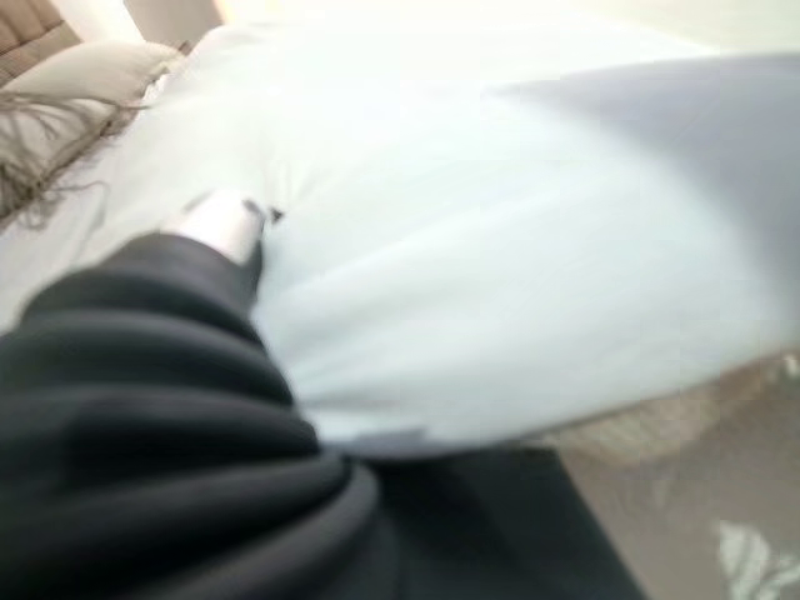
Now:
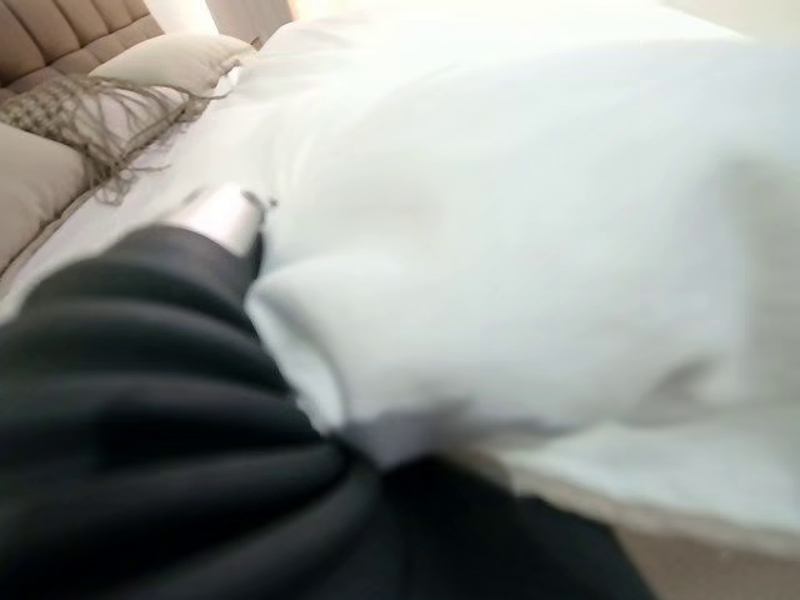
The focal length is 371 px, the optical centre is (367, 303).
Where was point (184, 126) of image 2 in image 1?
[111, 140]
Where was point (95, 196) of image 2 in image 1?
[17, 221]
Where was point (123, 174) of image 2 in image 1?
[46, 195]
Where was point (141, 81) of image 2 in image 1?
[60, 95]
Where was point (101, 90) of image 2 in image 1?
[15, 107]
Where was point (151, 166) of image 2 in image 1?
[78, 184]
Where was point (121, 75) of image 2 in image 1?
[37, 90]
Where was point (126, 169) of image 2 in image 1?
[50, 189]
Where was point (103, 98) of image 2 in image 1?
[17, 115]
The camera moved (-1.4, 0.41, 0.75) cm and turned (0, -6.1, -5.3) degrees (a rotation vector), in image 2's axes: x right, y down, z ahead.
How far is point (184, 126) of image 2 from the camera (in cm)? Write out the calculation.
In image 1: (111, 140)
Lens distortion: small
Without the rotation = (111, 140) rotated by (0, 6.1, 5.3) degrees = (180, 130)
Disparity in x = 180 - 184 = -4 px, too small to triangulate
Estimated depth ~ 93.1 cm
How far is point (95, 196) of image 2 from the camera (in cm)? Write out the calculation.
In image 1: (17, 221)
Lens distortion: small
Without the rotation = (17, 221) rotated by (0, 6.1, 5.3) degrees = (93, 200)
Disparity in y = 200 - 196 = 4 px, too small to triangulate
Estimated depth ~ 72.3 cm
